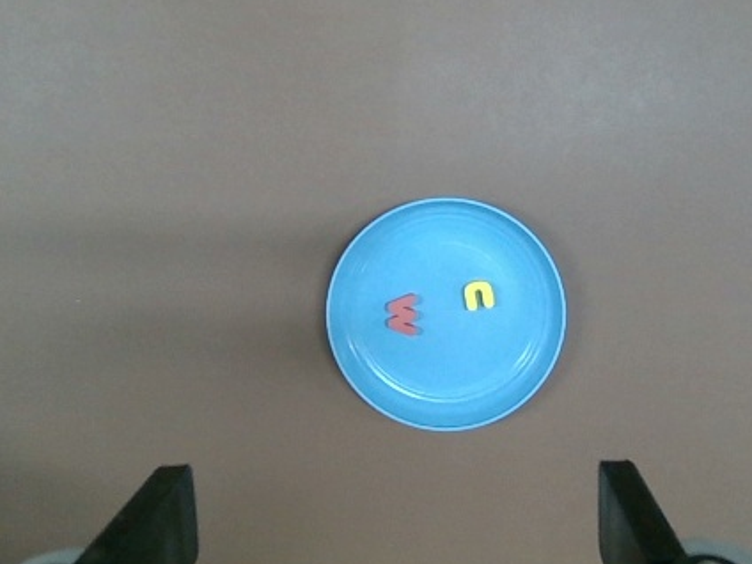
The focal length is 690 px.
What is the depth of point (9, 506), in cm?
61.5
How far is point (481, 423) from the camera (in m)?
0.575
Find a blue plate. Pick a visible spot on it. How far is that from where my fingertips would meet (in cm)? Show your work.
Where the fingertips would meet: pixel (398, 472), depth ≈ 16.4 cm
Blue plate: pixel (446, 307), depth ≈ 58.4 cm
Forward = object depth - fingertip depth = 58.4 - 16.4 = 42.0 cm
Right of the fingertips ≈ 1.3 cm
Down from the fingertips ≈ 1.2 cm
Distance = √(forward² + right² + down²) = √(42.0² + 1.3² + 1.2²) = 42.0 cm
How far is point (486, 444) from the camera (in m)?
0.603
